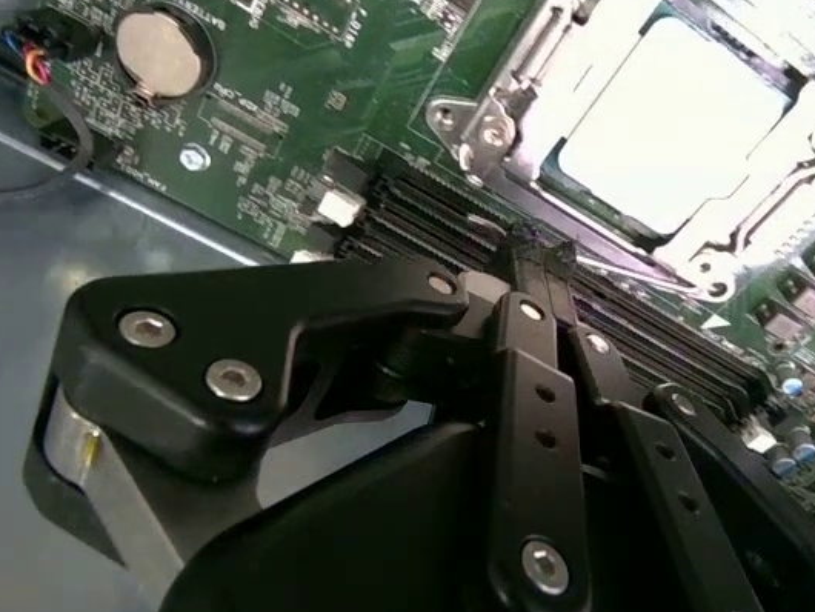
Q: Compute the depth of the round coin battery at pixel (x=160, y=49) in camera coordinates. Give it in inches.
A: about 5.7 inches
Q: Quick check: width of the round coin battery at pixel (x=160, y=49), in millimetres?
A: about 24 millimetres
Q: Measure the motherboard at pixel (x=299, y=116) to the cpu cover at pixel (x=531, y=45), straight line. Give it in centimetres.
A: about 6.2 centimetres
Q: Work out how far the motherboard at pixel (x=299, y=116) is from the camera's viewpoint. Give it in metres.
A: about 0.157 metres
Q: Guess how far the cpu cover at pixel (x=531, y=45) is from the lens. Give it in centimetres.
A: about 14.0 centimetres
